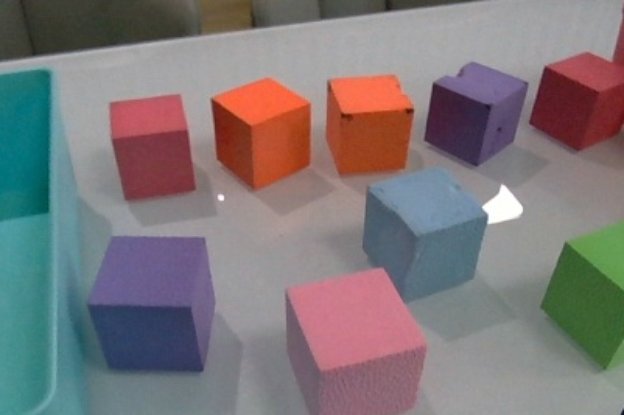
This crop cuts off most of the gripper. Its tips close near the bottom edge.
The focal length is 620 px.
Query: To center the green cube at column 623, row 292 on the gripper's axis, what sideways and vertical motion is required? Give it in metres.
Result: Right: 0.178 m, down: 0.109 m
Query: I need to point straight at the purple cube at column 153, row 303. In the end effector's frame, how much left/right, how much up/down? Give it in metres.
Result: Left: 0.082 m, down: 0.110 m
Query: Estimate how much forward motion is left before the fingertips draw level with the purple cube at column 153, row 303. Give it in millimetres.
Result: ~210 mm
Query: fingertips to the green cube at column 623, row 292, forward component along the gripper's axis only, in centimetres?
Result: ~21.8 cm
